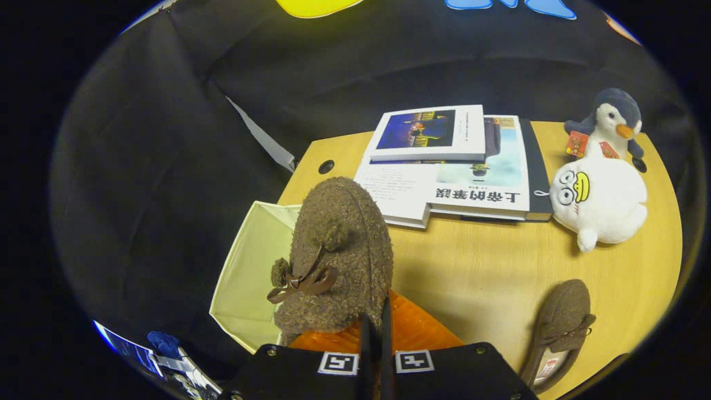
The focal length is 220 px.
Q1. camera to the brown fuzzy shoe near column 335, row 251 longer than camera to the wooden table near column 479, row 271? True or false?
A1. False.

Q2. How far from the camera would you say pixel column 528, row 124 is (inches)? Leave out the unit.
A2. 14

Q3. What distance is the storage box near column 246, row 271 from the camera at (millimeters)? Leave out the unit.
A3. 371

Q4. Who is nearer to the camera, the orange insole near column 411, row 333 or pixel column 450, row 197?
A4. orange insole near column 411, row 333

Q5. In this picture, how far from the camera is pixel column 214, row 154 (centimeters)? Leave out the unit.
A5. 78

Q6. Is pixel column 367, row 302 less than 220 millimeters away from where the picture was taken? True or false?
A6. True.

